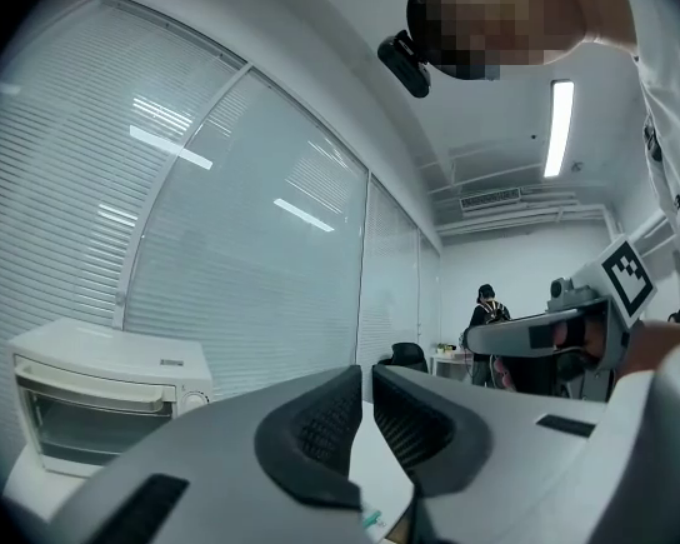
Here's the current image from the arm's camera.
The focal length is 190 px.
Q1. How much distance separates the camera from point <403, 218>? Give it in m. Number only.
A1. 1.82

Q2. How much distance separates the camera from point <278, 392>? Give it in m. Number only.
A2. 0.07

Q3. How much distance separates the camera from point <535, 246>? Give it in m. Number only.
A3. 2.01

Q4. How much distance separates the camera from point <471, 287>? Give it in m. Number only.
A4. 2.53

Q5. How much distance separates the camera from point <279, 168>? Give it in m. Number only.
A5. 0.81

Q6. How much distance separates the camera from point <443, 417>? Give it in m. Number only.
A6. 0.05

Q7. Depth estimate for point <491, 139>, please. Give it in m. Number only.
A7. 1.57

Q8. I'd like to know the distance between point <535, 246> and point <278, 392>. Give it in m. Number only.
A8. 3.62

